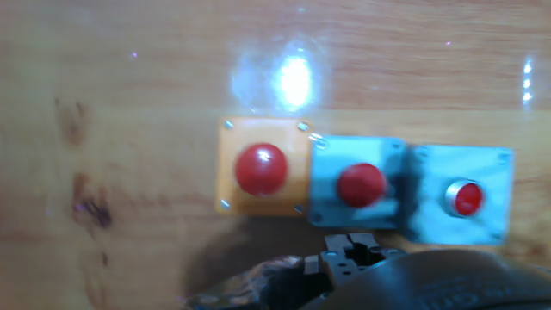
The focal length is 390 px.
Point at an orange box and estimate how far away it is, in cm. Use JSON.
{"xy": [284, 133], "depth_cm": 30.2}
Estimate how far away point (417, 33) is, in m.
0.36
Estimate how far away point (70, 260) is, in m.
0.37
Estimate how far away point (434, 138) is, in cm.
37.2
